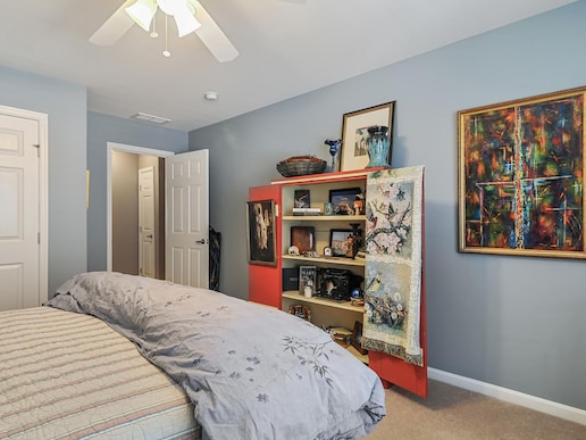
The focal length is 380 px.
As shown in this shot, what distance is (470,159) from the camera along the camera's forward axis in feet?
8.92

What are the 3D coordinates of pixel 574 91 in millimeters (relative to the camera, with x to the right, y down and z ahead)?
(1644, -755, 2340)

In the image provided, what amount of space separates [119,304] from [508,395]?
2.50 meters

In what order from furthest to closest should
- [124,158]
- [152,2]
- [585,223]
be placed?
[124,158], [585,223], [152,2]

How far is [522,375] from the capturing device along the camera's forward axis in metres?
2.54

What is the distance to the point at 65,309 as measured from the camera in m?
2.09

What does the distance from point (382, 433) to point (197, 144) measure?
156 inches

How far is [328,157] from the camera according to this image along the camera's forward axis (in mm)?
3523

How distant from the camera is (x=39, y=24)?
228cm

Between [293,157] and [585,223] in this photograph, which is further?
[293,157]

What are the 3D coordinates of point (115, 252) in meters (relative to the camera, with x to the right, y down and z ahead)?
(-2.80, 0.52, 5.71)

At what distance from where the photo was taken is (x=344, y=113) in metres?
3.40

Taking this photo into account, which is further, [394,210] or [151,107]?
[151,107]

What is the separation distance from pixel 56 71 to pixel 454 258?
11.4 ft

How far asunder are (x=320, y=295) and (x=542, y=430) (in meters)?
1.69

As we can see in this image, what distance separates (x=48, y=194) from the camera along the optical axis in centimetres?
310

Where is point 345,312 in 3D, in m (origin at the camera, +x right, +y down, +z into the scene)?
(0.46, 0.81, 3.38)

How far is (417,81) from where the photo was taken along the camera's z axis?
117 inches

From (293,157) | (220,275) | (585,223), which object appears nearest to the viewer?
(585,223)

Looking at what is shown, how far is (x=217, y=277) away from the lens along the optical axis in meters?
4.57

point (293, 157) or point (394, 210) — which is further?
point (293, 157)

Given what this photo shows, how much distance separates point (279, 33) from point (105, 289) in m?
1.94

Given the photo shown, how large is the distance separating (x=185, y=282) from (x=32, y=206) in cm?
196
